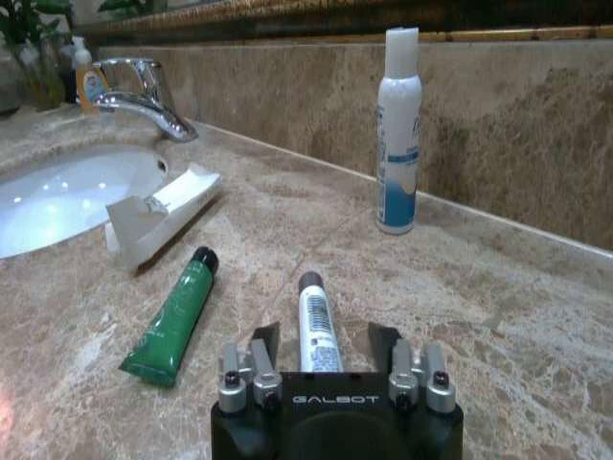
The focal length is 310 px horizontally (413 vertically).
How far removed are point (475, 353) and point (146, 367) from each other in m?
0.22

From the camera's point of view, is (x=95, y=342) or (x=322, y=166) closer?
(x=95, y=342)

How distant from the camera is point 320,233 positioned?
0.33 m

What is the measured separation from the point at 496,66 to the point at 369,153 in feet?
0.52

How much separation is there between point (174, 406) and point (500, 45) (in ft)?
1.10

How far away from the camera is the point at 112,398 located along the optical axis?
21.1 cm

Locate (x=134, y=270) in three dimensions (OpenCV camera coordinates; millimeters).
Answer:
(-177, 26, 317)

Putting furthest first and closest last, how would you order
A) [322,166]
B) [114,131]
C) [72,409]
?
1. [114,131]
2. [322,166]
3. [72,409]

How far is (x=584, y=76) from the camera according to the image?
23.8 cm

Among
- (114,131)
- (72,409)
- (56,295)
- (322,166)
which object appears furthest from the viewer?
(114,131)

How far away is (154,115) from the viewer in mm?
621

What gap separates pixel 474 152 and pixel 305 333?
0.751 feet

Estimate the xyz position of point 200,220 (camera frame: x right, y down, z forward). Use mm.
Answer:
(-131, -14, 380)

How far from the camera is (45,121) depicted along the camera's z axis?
93.6 centimetres

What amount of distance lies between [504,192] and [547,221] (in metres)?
0.04

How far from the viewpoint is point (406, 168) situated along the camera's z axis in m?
0.29

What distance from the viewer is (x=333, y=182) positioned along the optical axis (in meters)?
0.42

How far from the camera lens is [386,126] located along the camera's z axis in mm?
279

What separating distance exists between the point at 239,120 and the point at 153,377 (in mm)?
454

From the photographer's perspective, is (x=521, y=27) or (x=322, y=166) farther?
(x=322, y=166)

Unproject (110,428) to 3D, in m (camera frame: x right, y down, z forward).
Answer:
(-0.124, 0.091, 0.195)

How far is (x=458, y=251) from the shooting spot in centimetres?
28.3
